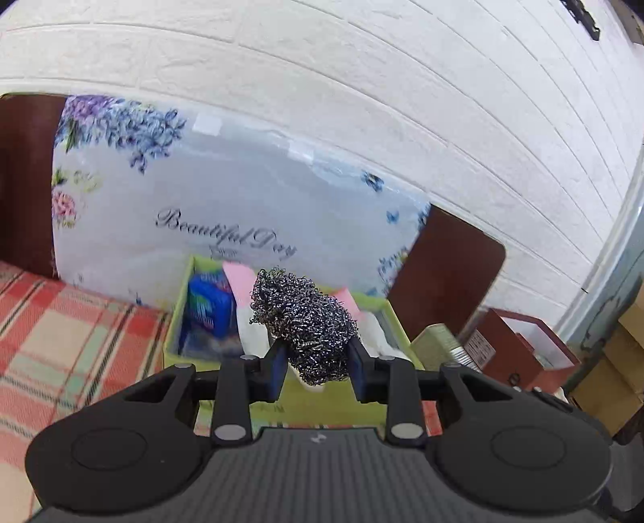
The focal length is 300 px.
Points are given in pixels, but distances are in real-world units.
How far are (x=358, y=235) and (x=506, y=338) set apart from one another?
1.175ft

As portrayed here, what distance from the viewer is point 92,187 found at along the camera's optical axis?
262 millimetres

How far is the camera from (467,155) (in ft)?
1.191

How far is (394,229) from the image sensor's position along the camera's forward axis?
0.375 meters

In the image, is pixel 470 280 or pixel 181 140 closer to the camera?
pixel 181 140

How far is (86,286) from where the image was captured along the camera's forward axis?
0.326m

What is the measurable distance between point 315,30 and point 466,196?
31.0cm

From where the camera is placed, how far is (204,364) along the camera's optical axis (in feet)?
0.726

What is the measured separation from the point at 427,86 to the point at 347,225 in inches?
8.24

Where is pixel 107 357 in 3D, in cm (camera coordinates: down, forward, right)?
(9.3, 25.9, -23.1)

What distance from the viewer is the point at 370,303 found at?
42.0 centimetres

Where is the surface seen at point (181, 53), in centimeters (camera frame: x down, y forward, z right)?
(-23.7, 23.4, -14.8)

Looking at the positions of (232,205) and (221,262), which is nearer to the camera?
(232,205)

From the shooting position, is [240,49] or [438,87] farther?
[438,87]

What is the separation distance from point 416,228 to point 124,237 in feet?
1.220

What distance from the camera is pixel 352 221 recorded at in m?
0.357

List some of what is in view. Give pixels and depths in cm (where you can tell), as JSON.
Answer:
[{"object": "plaid cloth", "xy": [60, 346]}, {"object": "blue packet", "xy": [209, 306], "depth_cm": 28.8}, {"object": "steel wool scrubber", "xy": [306, 322], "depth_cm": 13.7}, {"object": "green box", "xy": [282, 402]}, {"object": "red box", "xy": [519, 346], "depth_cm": 43.4}]

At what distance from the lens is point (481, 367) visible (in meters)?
0.504
